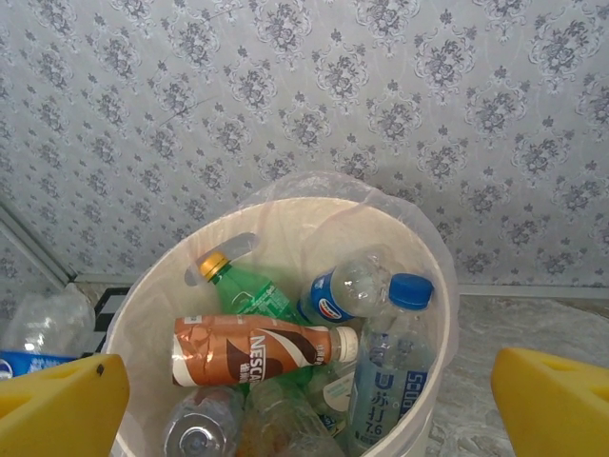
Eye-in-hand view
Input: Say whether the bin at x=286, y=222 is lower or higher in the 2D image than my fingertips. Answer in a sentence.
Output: The bin at x=286, y=222 is higher in the 2D image.
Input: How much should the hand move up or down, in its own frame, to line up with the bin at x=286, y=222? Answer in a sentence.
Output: For the arm to point straight at the bin at x=286, y=222, its up/down shift in the gripper frame is 8.8 centimetres down.
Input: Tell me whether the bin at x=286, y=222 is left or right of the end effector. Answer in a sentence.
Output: To grasp the bin at x=286, y=222, the jaws have to slide left.
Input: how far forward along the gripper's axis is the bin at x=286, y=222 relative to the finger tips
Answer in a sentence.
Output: The forward distance from the fingertips along the approach axis to the bin at x=286, y=222 is 28.7 centimetres.
